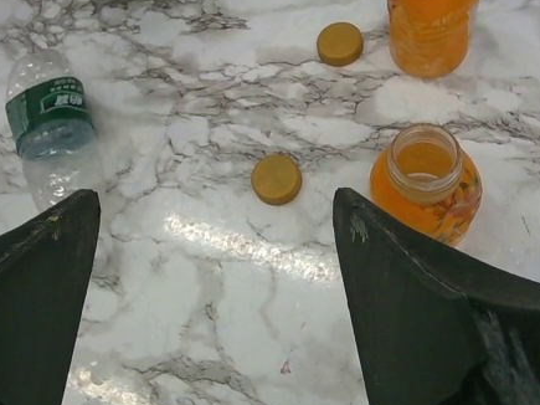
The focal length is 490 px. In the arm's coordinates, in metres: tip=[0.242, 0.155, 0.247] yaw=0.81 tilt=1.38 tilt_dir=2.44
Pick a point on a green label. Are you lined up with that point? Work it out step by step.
Green label: at (51, 127)
Where the gripper would land if lowered straight down: (326, 313)
Error right in the picture ≈ -0.217 m
Error up in the picture ≈ 0.161 m
Picture right, in the arm's axes = (cos(yaw), sin(yaw)) = (cos(0.81), sin(0.81)) = (0.689, 0.724)
Picture up, in the arm's axes = (-sin(yaw), cos(yaw)) = (-0.724, 0.689)
Move = error right × picture right + error up × picture up = -0.217 × (0.689, 0.724) + 0.161 × (-0.724, 0.689) = (-0.266, -0.046) m
Goal = tip + move = (0.242, 0.155) + (-0.266, -0.046) = (-0.024, 0.109) m
Length of the move = √((-0.266)² + (-0.046)²) = 0.270 m
Lined up (within 0.02 m)? 0.270 ≥ 0.02, so no
